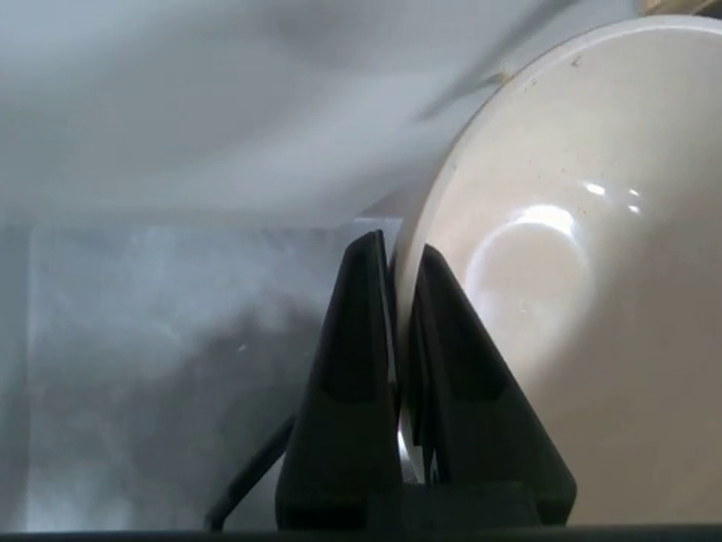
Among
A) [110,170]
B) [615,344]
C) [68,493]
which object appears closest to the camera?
[615,344]

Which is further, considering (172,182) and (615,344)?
(172,182)

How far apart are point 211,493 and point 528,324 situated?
738 millimetres

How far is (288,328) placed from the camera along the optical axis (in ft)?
2.718

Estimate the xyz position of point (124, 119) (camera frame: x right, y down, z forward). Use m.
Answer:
(-0.151, -0.097, 0.312)

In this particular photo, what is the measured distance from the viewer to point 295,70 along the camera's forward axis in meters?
0.258

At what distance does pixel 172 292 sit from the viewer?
2.523 feet

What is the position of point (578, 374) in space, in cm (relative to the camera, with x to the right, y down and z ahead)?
(8.1, 3.9, 18.4)

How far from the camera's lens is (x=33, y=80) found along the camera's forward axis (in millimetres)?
256

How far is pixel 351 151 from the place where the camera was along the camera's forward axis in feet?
1.308

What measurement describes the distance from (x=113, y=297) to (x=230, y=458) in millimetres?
313

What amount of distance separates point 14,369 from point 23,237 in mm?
181

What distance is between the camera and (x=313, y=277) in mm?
850

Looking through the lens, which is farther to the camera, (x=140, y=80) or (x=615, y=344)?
(x=140, y=80)

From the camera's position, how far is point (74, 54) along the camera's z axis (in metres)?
0.233

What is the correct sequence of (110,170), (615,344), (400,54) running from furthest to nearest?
(110,170) → (400,54) → (615,344)

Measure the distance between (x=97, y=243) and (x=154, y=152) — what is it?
1.418 ft

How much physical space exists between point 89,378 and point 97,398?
0.103 ft

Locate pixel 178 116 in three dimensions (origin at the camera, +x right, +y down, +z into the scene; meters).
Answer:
(-0.117, -0.098, 0.313)

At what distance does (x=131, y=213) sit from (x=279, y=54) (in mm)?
431

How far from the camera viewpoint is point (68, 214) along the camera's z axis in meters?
0.580

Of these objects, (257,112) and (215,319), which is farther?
(215,319)

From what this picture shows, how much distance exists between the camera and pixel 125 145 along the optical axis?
0.358m
